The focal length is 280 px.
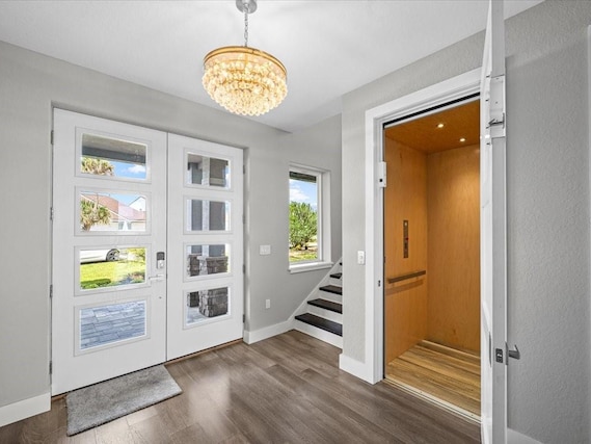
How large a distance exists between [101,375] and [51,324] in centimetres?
62

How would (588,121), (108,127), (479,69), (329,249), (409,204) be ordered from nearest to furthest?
(588,121), (479,69), (108,127), (409,204), (329,249)

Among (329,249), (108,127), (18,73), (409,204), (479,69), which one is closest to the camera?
(479,69)

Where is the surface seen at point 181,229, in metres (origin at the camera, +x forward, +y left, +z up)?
(3.02, 1.21, -0.08)

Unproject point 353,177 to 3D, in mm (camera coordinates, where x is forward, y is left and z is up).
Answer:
(2683, -573, 434)

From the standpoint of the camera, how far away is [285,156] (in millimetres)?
3835

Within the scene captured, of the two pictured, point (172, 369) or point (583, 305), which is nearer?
point (583, 305)

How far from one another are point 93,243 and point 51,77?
1.36 m

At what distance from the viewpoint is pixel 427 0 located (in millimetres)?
1608

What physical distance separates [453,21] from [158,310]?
3.45m

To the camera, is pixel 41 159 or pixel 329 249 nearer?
pixel 41 159

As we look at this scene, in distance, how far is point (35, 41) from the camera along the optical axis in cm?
210

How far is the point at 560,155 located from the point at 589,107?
253 millimetres

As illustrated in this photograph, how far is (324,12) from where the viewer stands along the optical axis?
174 centimetres

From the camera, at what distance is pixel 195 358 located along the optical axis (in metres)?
3.03

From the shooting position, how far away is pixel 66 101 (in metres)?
2.36

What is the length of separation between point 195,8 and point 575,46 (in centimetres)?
218

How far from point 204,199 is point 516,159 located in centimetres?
284

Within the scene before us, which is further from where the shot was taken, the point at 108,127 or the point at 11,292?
the point at 108,127

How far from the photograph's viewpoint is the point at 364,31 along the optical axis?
1897mm

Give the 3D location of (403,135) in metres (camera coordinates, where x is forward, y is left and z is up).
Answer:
(2.90, -1.15, 0.91)

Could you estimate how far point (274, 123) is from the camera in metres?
3.52

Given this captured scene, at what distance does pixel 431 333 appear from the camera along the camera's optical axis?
3.43 metres
